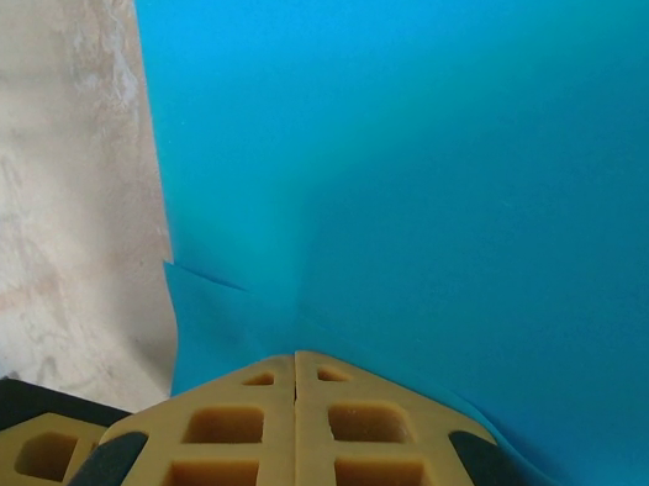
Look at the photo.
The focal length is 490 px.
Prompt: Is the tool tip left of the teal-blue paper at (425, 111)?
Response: Yep.

